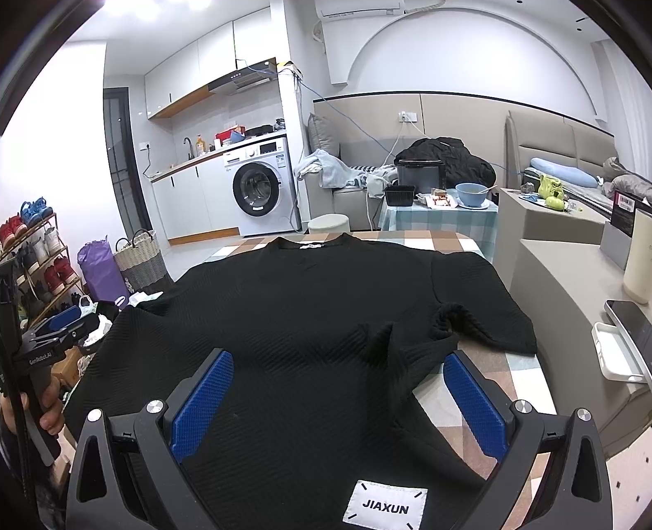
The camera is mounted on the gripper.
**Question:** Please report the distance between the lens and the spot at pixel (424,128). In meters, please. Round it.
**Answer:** 2.2 m

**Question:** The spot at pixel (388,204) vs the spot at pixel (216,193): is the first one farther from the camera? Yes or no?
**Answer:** No

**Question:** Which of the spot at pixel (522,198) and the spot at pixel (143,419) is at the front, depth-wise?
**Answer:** The spot at pixel (143,419)

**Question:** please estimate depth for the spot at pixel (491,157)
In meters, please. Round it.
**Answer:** 2.1 m

